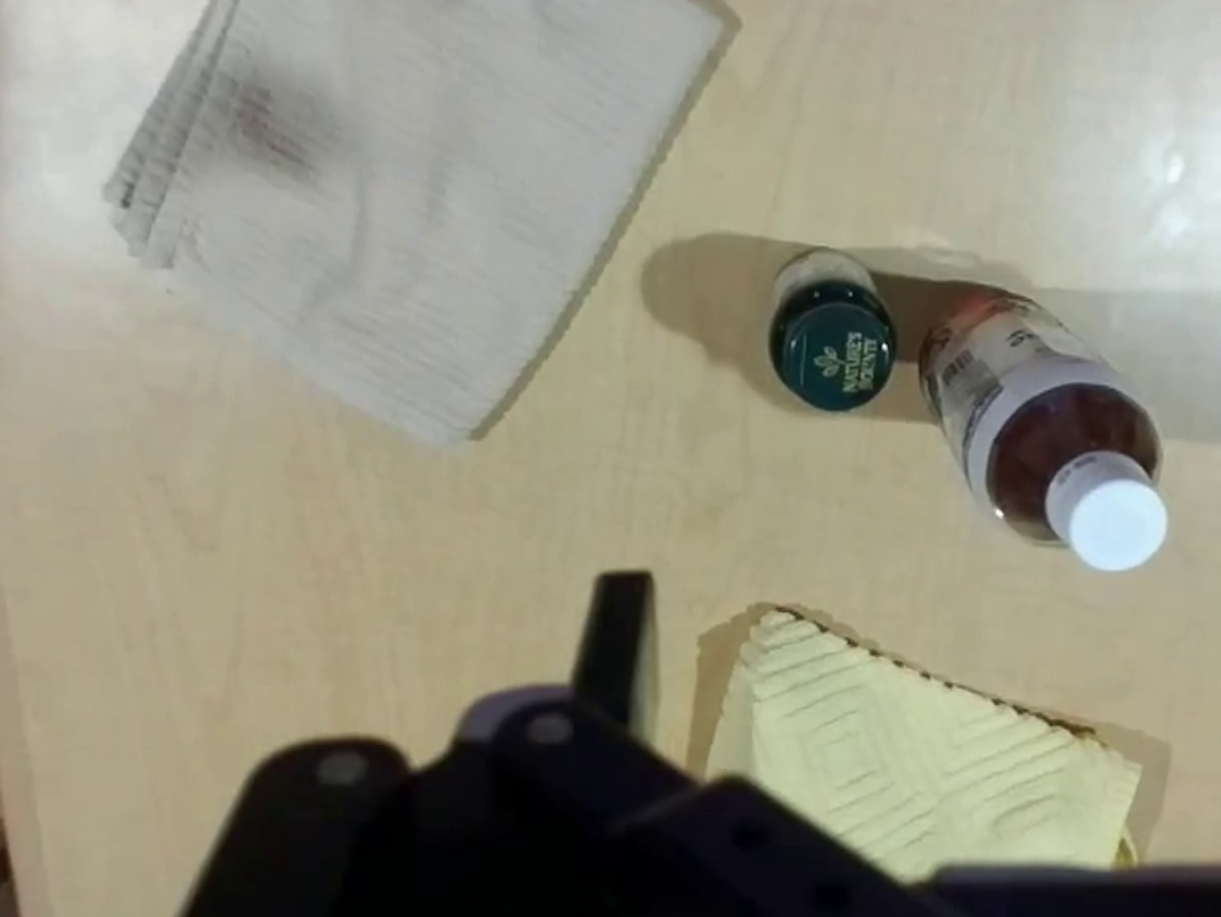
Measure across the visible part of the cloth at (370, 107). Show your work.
True size ≈ 18.8 cm
Opposite edges: (202, 13), (608, 241)
Size in the image = √((608 - 202)² + (241 - 13)²) = 466 px
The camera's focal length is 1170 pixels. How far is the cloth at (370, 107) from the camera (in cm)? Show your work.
Distance = focal length × true size / size in the image = 1170 × 18.8 / 466 = 47.2 cm
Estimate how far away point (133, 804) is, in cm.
62.8
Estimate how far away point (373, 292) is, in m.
0.52
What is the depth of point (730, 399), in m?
0.55
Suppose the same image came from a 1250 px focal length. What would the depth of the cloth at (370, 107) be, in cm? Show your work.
Distance = focal length × true size / size in the image = 1250 × 18.8 / 466 = 50.4 cm
